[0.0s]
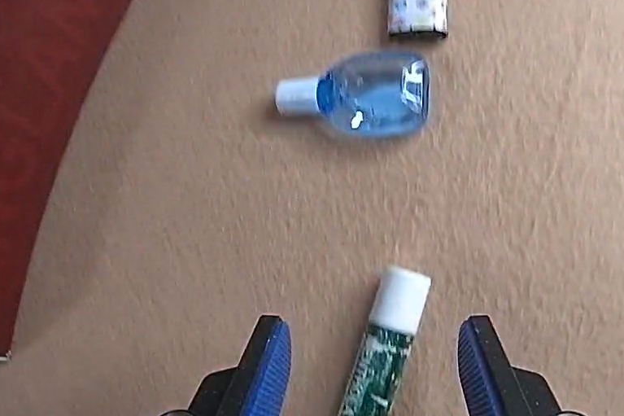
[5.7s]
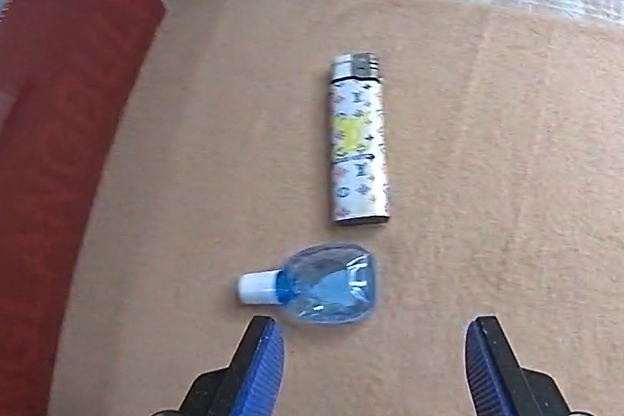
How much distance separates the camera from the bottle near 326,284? About 194 mm.
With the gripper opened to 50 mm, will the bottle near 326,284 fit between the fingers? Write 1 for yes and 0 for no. 1
